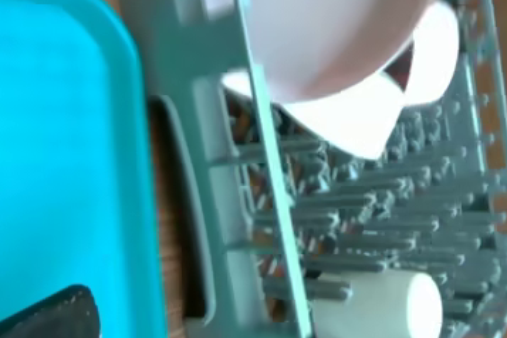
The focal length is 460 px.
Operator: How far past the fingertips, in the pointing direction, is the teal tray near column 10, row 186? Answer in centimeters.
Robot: 13.7 cm
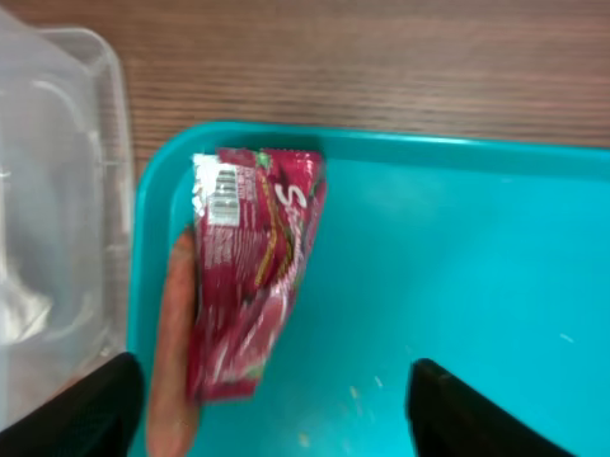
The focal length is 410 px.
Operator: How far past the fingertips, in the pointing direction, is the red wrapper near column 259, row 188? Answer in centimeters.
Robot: 12.0 cm
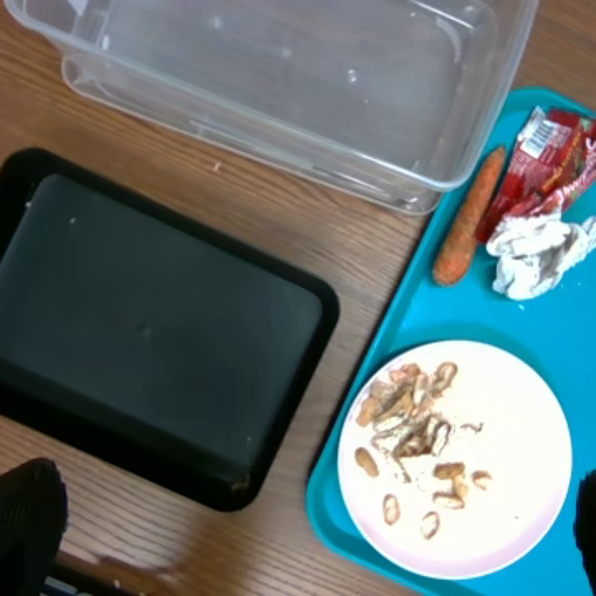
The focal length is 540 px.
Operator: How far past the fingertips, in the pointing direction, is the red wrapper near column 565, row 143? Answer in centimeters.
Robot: 37.9 cm
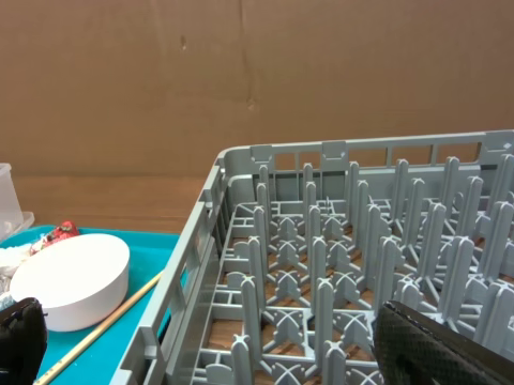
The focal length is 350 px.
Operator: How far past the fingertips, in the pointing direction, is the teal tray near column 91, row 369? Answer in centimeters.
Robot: 13.5 cm
